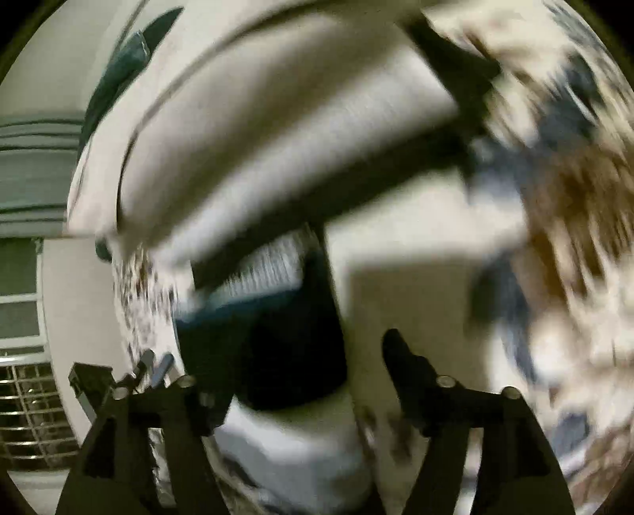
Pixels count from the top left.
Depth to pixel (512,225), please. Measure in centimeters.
7.0 cm
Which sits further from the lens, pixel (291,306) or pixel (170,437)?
Pixel (291,306)
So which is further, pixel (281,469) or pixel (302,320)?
Pixel (281,469)
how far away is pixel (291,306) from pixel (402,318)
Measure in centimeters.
5.9 cm
